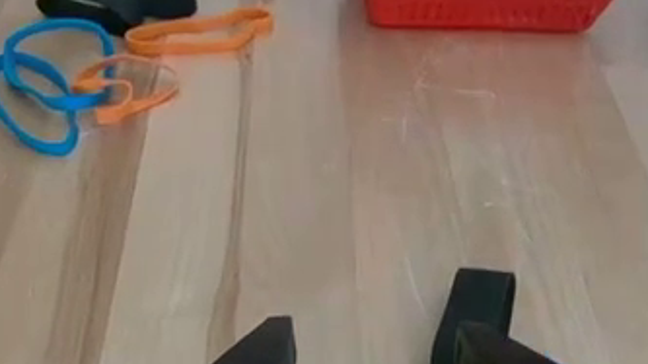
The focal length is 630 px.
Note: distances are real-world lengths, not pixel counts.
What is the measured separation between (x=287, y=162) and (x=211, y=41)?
92 millimetres

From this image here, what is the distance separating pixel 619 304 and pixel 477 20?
0.585 ft

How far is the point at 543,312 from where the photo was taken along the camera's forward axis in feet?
0.801

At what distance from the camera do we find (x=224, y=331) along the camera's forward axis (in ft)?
0.756

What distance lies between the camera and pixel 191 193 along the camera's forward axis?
274 mm

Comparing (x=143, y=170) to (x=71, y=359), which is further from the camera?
(x=143, y=170)

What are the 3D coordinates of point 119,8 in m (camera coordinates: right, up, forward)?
(-0.107, 0.090, 0.338)

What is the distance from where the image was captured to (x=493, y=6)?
1.149 feet

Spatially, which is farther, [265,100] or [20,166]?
[265,100]

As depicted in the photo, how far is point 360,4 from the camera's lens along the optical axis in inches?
14.88

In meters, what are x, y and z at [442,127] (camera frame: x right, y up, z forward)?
(0.058, 0.026, 0.312)

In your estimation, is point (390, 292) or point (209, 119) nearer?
point (390, 292)

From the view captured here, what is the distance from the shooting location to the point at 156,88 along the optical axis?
0.317m

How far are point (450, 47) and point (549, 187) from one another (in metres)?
0.106

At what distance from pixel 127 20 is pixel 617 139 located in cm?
25.7

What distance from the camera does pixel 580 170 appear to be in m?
0.298

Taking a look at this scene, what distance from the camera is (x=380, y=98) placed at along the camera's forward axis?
324 mm

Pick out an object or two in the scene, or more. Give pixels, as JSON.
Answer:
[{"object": "black band", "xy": [473, 294]}]
